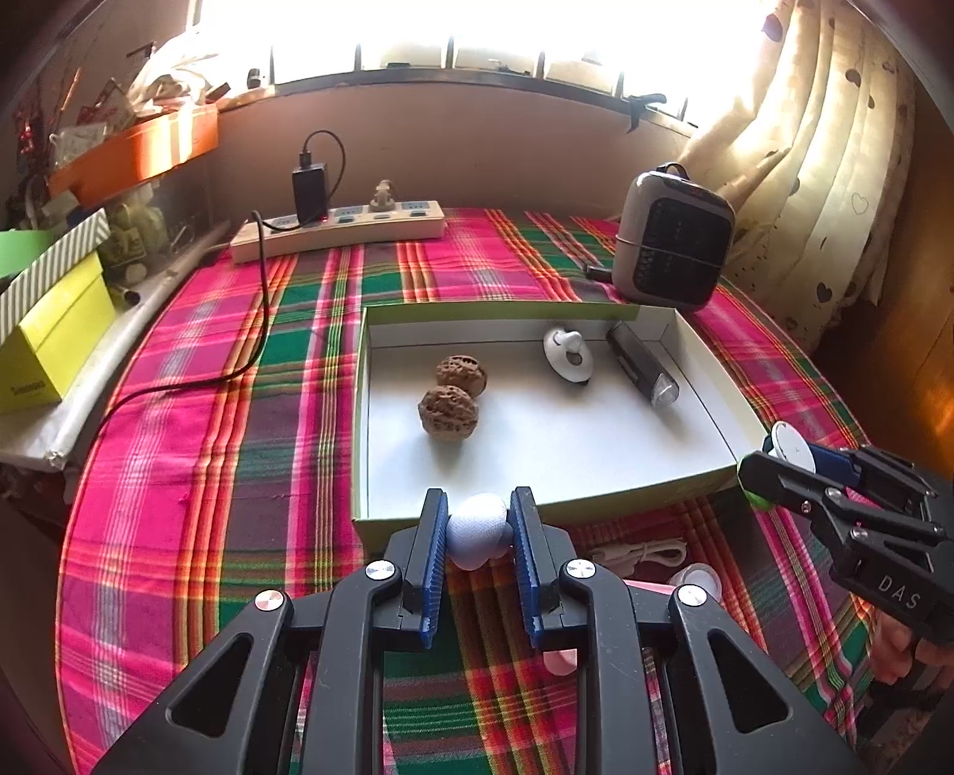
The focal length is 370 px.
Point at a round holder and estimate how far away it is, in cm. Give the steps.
Position in the image: (567, 352)
Endpoints: (554, 327), (584, 384)
Size in pixels = √((584 - 554)² + (384 - 327)²) = 64 px
Physical size ≈ 4.2 cm
Distance = focal length · physical size / size in pixels = 370 · 4.2 / 64 = 24.3 cm
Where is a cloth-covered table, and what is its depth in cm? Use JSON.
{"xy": [208, 452], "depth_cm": 17.5}
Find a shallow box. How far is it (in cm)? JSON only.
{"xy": [596, 459], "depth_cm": 19.9}
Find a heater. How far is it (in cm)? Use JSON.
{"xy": [674, 244], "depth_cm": 27.5}
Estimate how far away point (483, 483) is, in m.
0.18
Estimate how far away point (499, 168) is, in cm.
48.7
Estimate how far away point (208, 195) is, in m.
0.39
